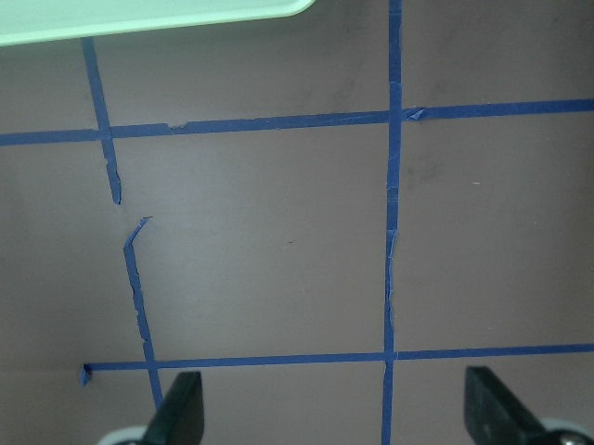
### How big is the gap between the gripper tips and the rectangular mint-green tray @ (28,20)? I need it in cm.
35.4

